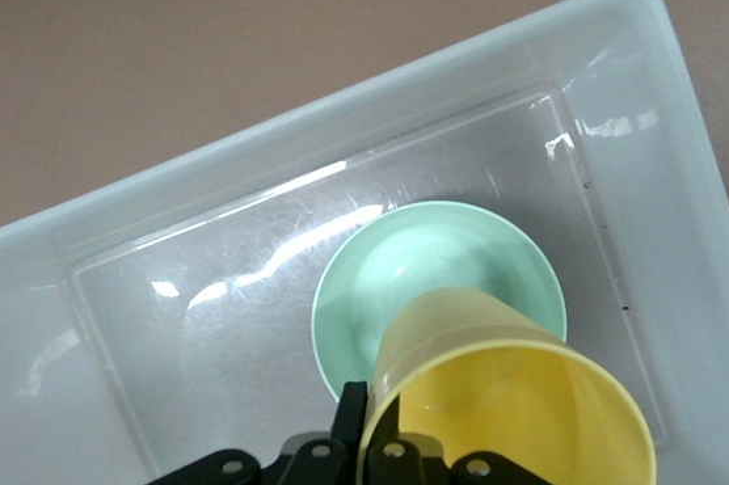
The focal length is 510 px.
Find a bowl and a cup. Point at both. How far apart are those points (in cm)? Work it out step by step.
Bowl: pixel (432, 269), depth: about 28.1 cm
Cup: pixel (530, 412), depth: about 20.3 cm
Offset across the image: about 6.3 cm
Depth offset = 28.1 - 20.3 = 7.8 cm
Distance = sqrt(offset across the image^2 + depth offset^2) = sqrt(6.3^2 + 7.8^2) = 10.0 cm
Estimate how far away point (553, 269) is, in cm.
28.1
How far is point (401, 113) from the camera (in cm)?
23.5
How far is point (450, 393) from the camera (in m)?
0.229
